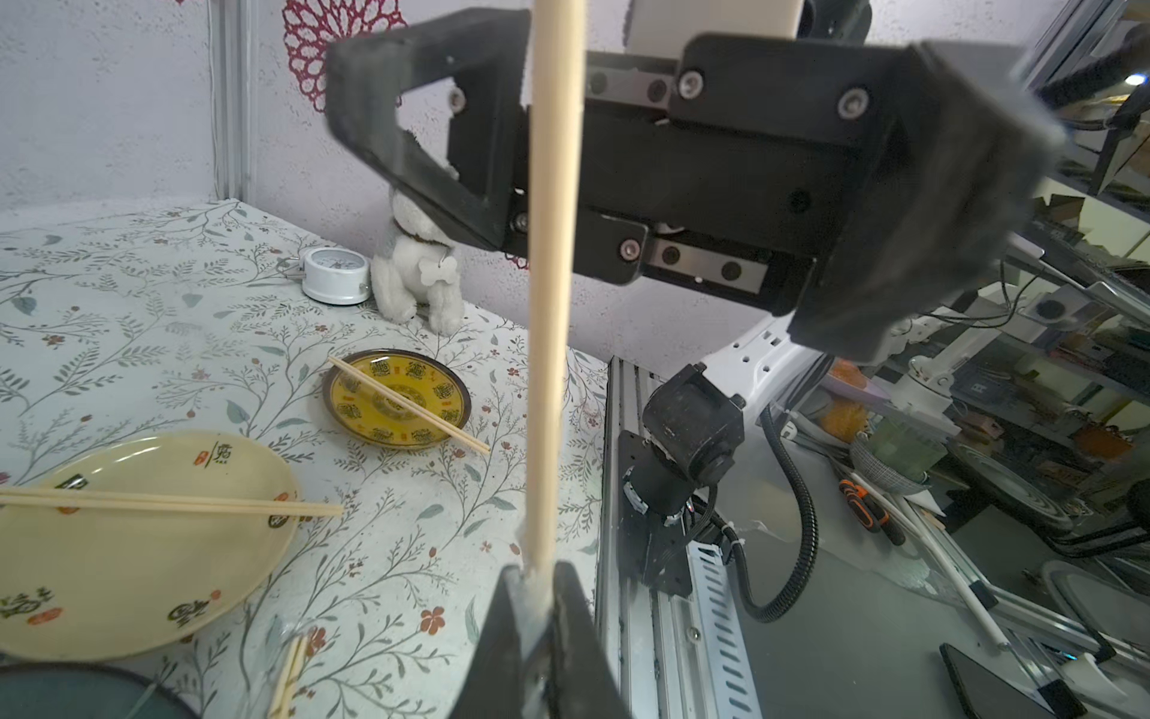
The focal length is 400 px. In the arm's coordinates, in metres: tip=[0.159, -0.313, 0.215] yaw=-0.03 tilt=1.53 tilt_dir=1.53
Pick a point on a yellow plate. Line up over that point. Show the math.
Yellow plate: at (456, 399)
Where the gripper would land: below the picture
Error right in the picture ≈ -0.043 m
Error up in the picture ≈ 0.332 m
Picture right, in the arm's axes = (cos(yaw), sin(yaw)) = (cos(-0.03), sin(-0.03)) = (1.000, -0.030)
Picture up, in the arm's axes = (-sin(yaw), cos(yaw)) = (0.030, 1.000)
Move = error right · picture right + error up · picture up = -0.043 · (1.000, -0.030) + 0.332 · (0.030, 1.000) = (-0.033, 0.333) m
New position = tip + move = (0.159, -0.313) + (-0.033, 0.333) = (0.126, 0.020) m
Length of the move = √((-0.033)² + 0.333²) = 0.335 m
Lined up before the move (within 0.02 m)? 0.335 ≥ 0.02, so no
